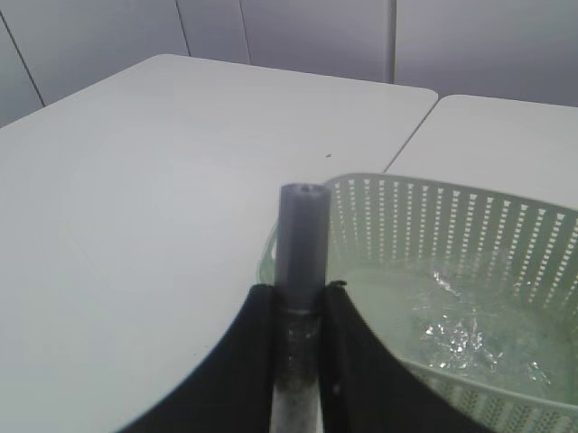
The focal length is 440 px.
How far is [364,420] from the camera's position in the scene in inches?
2.49

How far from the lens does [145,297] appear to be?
40.1cm

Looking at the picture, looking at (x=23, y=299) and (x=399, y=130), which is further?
(x=399, y=130)

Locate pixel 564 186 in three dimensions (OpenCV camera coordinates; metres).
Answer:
(0.285, -0.016, 0.464)

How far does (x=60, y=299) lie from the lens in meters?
0.409

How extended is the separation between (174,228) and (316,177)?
0.174 meters

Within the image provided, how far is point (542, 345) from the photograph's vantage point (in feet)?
1.031

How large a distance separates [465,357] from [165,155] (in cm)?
45.2

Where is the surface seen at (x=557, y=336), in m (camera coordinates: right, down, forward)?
(0.191, 0.096, 0.319)

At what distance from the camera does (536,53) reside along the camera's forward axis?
63.4cm

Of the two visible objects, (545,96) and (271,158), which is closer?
(271,158)

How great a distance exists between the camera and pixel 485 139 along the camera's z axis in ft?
1.823

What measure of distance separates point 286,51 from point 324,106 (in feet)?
0.909

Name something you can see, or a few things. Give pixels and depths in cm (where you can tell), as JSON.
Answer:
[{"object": "tube", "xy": [302, 262], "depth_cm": 10.8}, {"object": "crumpled clear plastic sheet", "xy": [470, 329]}]

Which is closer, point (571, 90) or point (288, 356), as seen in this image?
point (288, 356)

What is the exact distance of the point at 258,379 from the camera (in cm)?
7.7

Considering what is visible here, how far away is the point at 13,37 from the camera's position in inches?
29.89

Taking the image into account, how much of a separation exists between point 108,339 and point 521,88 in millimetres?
645
